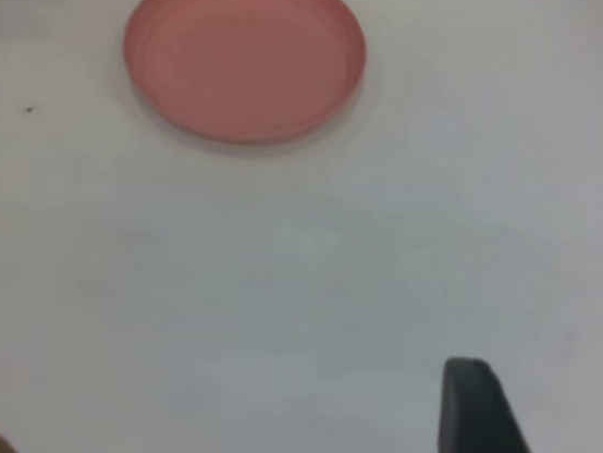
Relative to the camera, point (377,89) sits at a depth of 581 mm.
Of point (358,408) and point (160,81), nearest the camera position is point (358,408).
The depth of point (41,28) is 585 mm.
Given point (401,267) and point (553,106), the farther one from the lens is point (553,106).
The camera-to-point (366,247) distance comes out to 497 mm.
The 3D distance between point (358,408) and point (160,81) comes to 314 mm.
